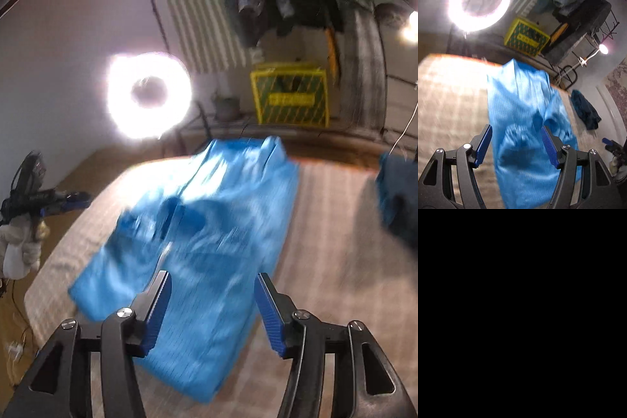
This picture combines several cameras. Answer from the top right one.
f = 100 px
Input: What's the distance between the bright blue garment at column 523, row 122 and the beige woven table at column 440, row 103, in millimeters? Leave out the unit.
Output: 229
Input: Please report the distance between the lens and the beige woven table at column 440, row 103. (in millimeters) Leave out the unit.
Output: 185
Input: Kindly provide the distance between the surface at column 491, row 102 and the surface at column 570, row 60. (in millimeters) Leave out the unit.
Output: 1579
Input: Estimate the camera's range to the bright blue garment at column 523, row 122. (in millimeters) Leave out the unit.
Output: 265
